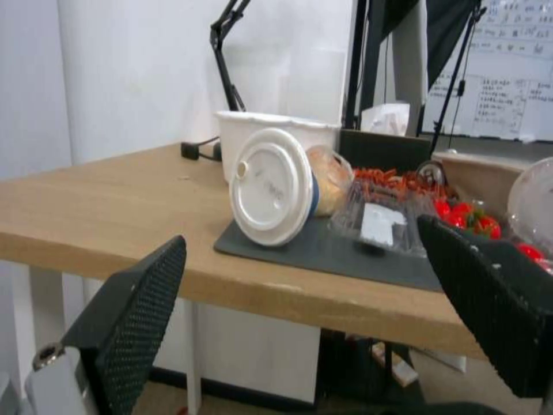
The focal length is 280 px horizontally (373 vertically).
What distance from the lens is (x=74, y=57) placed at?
87.4 cm

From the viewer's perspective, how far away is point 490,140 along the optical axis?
2.575 meters

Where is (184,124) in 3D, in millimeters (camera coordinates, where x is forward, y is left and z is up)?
(869, 288, 205)

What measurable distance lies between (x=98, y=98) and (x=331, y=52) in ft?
2.412

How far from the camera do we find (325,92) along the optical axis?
0.749 metres

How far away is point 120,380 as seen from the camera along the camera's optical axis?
2.84 inches

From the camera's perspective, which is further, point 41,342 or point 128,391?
point 41,342

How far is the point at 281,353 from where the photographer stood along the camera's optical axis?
978 millimetres

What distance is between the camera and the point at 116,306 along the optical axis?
75 mm

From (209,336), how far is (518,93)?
8.982 feet

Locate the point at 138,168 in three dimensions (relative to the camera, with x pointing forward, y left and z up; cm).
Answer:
(52.1, 25.8, 6.2)

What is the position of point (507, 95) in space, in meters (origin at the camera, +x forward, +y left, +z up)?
(2.258, -1.875, 0.720)

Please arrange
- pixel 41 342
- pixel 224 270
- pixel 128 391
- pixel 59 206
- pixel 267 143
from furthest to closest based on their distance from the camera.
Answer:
pixel 41 342 → pixel 59 206 → pixel 267 143 → pixel 224 270 → pixel 128 391

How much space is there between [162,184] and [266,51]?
48.9 cm

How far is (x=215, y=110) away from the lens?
847 mm

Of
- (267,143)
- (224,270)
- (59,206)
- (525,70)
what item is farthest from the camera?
(525,70)

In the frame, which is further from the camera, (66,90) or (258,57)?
(66,90)

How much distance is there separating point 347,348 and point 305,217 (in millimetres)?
1077

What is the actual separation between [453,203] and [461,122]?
242.1cm

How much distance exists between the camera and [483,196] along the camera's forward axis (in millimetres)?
416

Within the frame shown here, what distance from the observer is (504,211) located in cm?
39.2

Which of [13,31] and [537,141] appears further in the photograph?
[537,141]

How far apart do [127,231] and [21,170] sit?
753mm
